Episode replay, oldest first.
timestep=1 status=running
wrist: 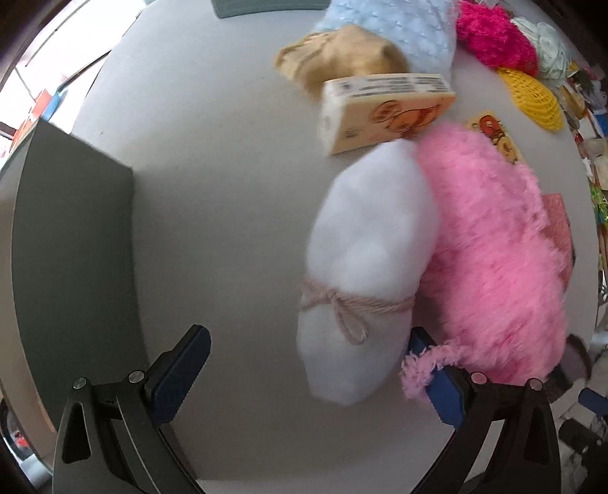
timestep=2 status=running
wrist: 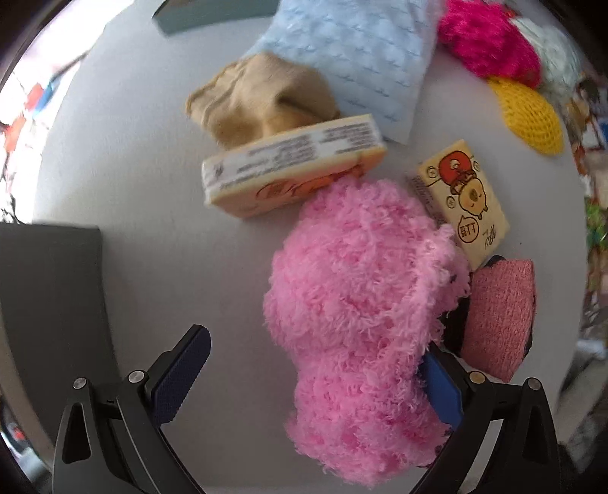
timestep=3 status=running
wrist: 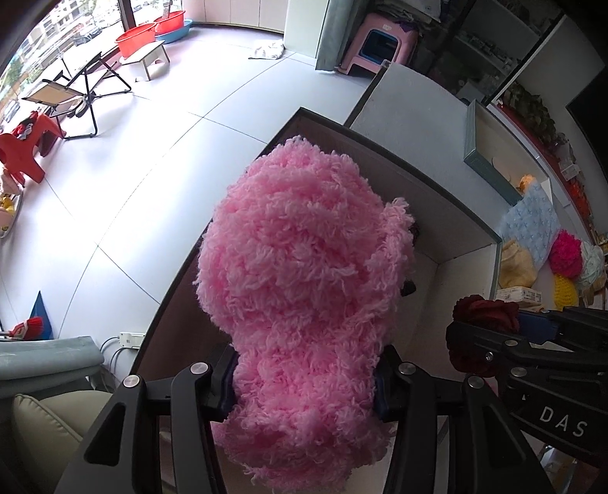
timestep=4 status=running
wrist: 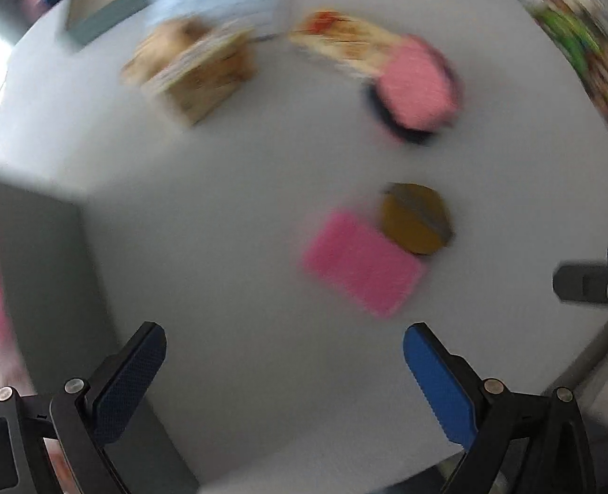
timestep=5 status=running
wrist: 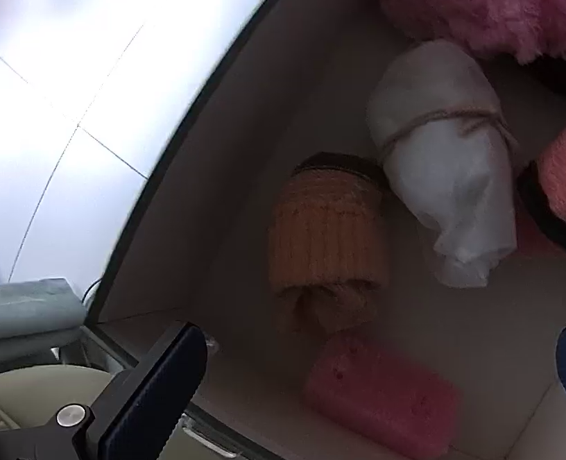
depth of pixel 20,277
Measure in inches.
38 inches
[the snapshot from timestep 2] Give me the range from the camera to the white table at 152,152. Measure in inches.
5 inches
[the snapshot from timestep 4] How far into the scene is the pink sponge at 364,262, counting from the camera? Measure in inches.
7 inches
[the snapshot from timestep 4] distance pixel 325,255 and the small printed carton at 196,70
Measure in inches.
6 inches
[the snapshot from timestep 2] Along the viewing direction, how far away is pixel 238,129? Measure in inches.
4 inches
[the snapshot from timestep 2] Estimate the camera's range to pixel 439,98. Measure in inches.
5 inches
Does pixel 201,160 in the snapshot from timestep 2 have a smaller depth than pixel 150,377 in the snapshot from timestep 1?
Nope
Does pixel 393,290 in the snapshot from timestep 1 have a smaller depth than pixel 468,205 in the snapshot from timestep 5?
Yep
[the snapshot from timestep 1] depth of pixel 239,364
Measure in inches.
5 inches
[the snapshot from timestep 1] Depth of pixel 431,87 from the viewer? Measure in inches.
3 inches
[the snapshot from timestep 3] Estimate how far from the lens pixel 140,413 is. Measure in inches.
2 inches
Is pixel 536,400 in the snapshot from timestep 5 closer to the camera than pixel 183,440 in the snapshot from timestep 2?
Nope
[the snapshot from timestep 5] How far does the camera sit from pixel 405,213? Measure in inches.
8 inches
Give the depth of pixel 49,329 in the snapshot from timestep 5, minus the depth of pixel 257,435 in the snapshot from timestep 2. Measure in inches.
25 inches
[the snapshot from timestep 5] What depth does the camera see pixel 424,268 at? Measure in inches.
8 inches
